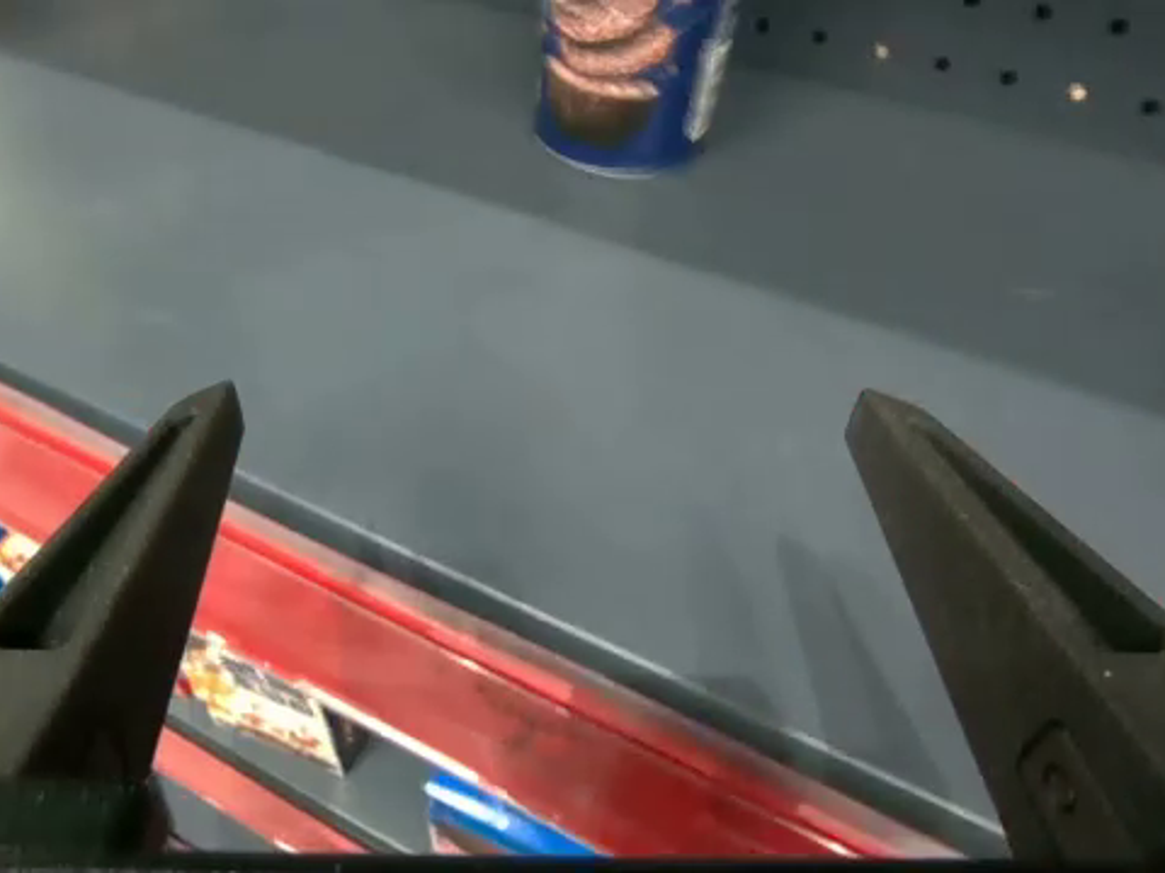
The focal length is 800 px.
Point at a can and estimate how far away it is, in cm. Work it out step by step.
Pixel: (634, 49)
Edges: (542, 88), (717, 88)
Size in the image = 717 - 542 = 175 px
True size ≈ 6.2 cm
Distance from the camera = focal length · true size / size in the image = 800 · 6.2 / 175 = 28.3 cm
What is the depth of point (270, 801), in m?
0.517
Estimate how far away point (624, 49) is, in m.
0.265
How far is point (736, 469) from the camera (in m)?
0.224
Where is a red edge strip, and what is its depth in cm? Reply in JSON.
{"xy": [598, 760], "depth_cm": 17.7}
